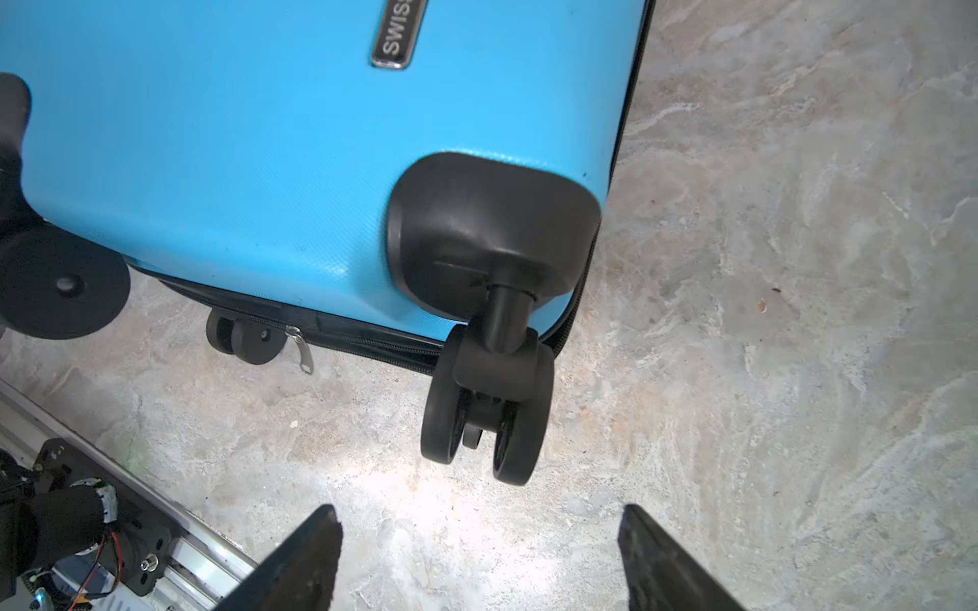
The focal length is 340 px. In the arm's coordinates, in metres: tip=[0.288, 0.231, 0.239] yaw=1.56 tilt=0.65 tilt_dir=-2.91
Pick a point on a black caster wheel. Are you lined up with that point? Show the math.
Black caster wheel: at (260, 340)
Where the gripper would land if lowered vertically: (514, 428)
Offset right in the image: about -0.243 m
Offset up in the image: about 0.080 m
Image right, in the arm's axes = (cos(yaw), sin(yaw)) = (cos(1.56), sin(1.56)) = (0.011, 1.000)
Image up, in the arm's axes = (-sin(yaw), cos(yaw)) = (-1.000, 0.011)
Move = offset right * image right + offset up * image up = -0.243 * (0.011, 1.000) + 0.080 * (-1.000, 0.011) = (-0.083, -0.242) m
New position = tip + move = (0.288, 0.231) + (-0.083, -0.242) = (0.205, -0.011) m
Distance to move = sqrt((-0.083)^2 + (-0.242)^2) = 0.256 m
Lined up (within 0.02 m)? 0.256 >= 0.02, so no
